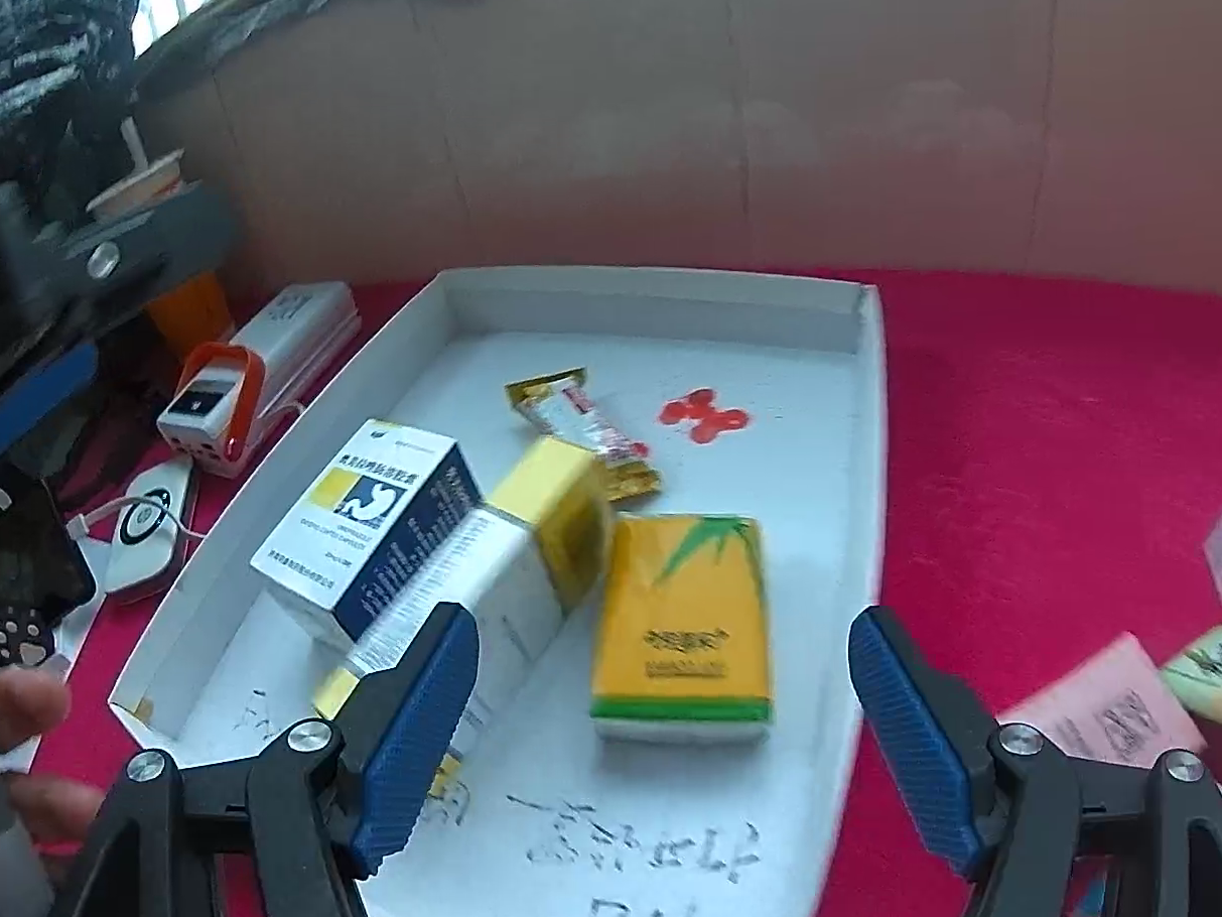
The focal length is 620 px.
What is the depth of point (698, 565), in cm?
18.8
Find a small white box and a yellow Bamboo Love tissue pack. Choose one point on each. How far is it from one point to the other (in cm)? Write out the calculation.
Small white box: at (398, 490), depth ≈ 19.6 cm
Yellow Bamboo Love tissue pack: at (683, 649), depth ≈ 16.9 cm
Offset across the image ≈ 10.4 cm
Depth offset = 19.6 - 16.9 = 2.7 cm
Total distance = √(offset across the image² + depth offset²) = √(10.4² + 2.7²) = 10.7 cm
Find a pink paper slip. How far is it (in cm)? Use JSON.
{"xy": [1109, 708], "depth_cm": 13.0}
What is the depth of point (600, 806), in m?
0.162
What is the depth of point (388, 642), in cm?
14.8
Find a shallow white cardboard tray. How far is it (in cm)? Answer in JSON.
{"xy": [628, 881], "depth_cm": 14.4}
